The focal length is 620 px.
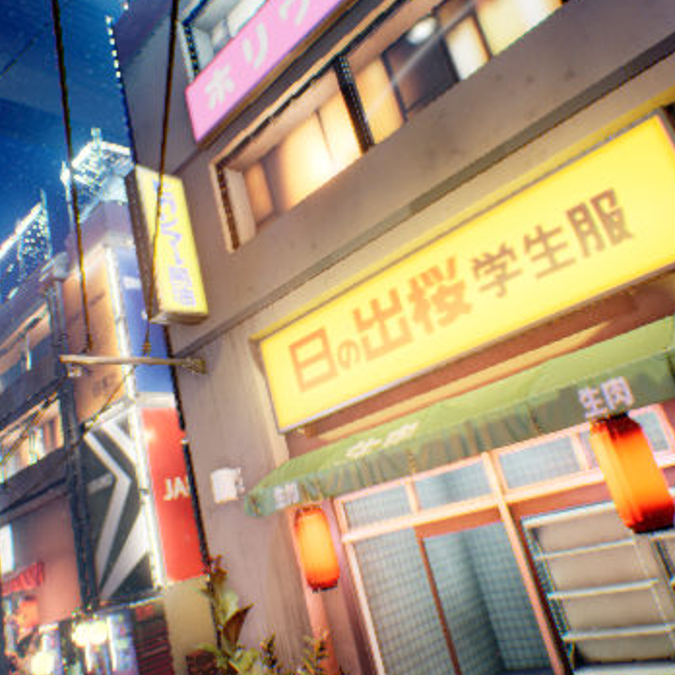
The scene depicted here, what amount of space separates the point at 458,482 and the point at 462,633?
223 centimetres

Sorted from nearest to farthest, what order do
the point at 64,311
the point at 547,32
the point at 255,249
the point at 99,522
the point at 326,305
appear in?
the point at 547,32
the point at 326,305
the point at 255,249
the point at 99,522
the point at 64,311

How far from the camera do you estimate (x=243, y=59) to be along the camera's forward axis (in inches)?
357

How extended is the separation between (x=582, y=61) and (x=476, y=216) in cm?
177

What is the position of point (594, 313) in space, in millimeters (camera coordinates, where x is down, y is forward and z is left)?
(-256, 6336, -2548)

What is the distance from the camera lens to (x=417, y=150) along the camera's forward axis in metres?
7.15

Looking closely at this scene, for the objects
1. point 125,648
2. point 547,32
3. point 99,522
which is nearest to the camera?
point 547,32

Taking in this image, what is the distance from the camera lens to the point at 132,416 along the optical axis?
15470 millimetres

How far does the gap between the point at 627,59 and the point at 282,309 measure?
4898 mm

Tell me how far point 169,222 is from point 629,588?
329 inches

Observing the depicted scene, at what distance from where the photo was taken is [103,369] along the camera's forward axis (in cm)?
1645

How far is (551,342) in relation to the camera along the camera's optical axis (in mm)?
6604

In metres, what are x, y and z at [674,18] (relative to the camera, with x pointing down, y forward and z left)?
(-2.79, 5.46, -2.92)

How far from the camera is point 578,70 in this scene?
5.98 m

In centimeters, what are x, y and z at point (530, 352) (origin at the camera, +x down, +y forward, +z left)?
(14, 648, -196)

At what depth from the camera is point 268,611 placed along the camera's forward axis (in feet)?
27.5

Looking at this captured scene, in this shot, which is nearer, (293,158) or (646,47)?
(646,47)

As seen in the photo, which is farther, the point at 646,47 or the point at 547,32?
the point at 547,32

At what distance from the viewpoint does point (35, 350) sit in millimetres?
22248

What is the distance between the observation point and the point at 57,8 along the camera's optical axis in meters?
3.51

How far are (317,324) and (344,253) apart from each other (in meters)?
1.05

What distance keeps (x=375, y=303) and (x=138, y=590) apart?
1098 cm

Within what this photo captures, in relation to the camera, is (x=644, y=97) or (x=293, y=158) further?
(x=293, y=158)
